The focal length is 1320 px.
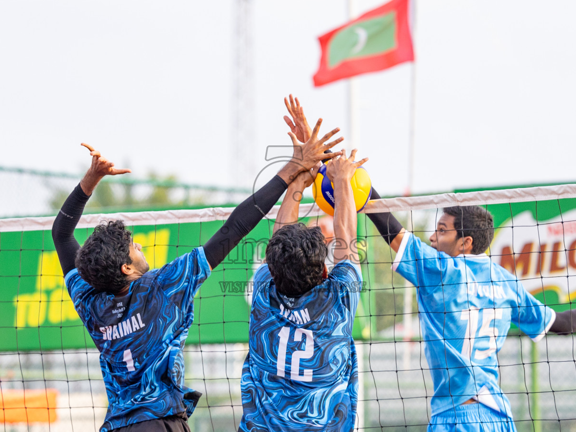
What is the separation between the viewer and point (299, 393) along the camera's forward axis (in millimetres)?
6021

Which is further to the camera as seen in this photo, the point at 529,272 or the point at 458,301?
the point at 529,272

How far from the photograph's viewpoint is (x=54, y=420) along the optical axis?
16.1 metres

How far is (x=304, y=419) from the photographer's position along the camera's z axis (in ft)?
19.5

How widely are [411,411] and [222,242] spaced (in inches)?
529

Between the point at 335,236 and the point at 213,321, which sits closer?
the point at 335,236

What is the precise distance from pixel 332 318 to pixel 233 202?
43.2 feet

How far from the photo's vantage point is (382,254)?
52.7 feet

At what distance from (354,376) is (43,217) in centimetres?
438

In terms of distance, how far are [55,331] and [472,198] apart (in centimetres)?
680

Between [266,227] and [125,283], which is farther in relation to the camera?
[266,227]

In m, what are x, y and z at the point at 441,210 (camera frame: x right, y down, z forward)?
(1.13, -0.04, 9.71)

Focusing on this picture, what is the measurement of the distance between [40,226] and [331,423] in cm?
474

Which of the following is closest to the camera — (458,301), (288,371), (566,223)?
(288,371)

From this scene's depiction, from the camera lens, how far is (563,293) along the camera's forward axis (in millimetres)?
11966

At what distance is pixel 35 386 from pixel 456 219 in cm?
1423

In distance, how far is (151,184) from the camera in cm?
1795

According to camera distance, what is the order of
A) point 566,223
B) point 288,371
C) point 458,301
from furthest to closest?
point 566,223 → point 458,301 → point 288,371

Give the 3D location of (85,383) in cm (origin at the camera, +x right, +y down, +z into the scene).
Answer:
(-329, 273, 2144)

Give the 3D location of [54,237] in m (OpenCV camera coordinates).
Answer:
(-1.35, 0.12, 7.63)

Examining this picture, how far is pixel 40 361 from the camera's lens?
783 inches

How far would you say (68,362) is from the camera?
18.4 meters

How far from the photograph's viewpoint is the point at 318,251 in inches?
237
